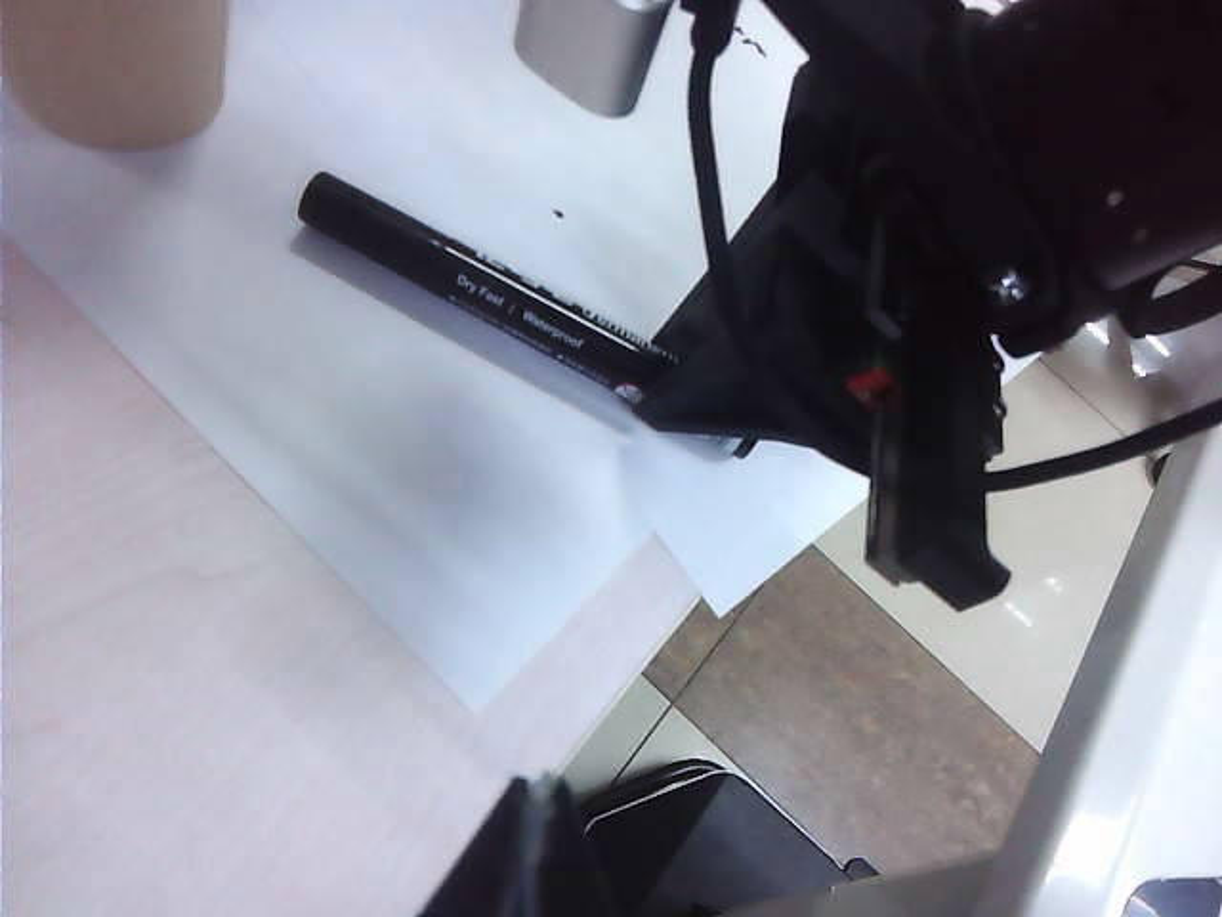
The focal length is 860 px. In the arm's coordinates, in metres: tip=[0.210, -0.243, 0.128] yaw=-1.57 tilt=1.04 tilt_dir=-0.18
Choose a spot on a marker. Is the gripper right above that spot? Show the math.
Marker: at (459, 287)
Going straight down, the gripper lands at: (430, 873)
Gap right in the picture: about -0.013 m (measured parallel to the ground, though from here the point appears right of the landing spot)
Gap up in the picture: about 0.141 m
Picture right, in the arm's axes = (cos(yaw), sin(yaw)) = (cos(-1.57), sin(-1.57)) = (0.001, -1.000)
Picture up, in the arm's axes = (-sin(yaw), cos(yaw)) = (1.000, 0.001)
Move = gap right * picture right + gap up * picture up = -0.013 * (0.001, -1.000) + 0.141 * (1.000, 0.001) = (0.141, 0.013) m
New position = tip + move = (0.210, -0.243) + (0.141, 0.013) = (0.351, -0.230) m
Length of the move = sqrt(0.141^2 + 0.013^2) = 0.142 m
Lined up (within 0.02 m)? 0.142 >= 0.02, so no
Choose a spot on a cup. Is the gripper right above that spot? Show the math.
Cup: at (117, 65)
Going straight down, the gripper lands at: (430, 873)
Gap right in the picture: about -0.097 m
Gap up in the picture: about 0.162 m
Picture right, in the arm's axes = (cos(yaw), sin(yaw)) = (cos(-1.57), sin(-1.57)) = (0.001, -1.000)
Picture up, in the arm's axes = (-sin(yaw), cos(yaw)) = (1.000, 0.001)
Move = gap right * picture right + gap up * picture up = -0.097 * (0.001, -1.000) + 0.162 * (1.000, 0.001) = (0.162, 0.097) m
New position = tip + move = (0.210, -0.243) + (0.162, 0.097) = (0.372, -0.146) m
Length of the move = sqrt(0.162^2 + 0.097^2) = 0.189 m
Lined up (within 0.02 m)? 0.189 >= 0.02, so no
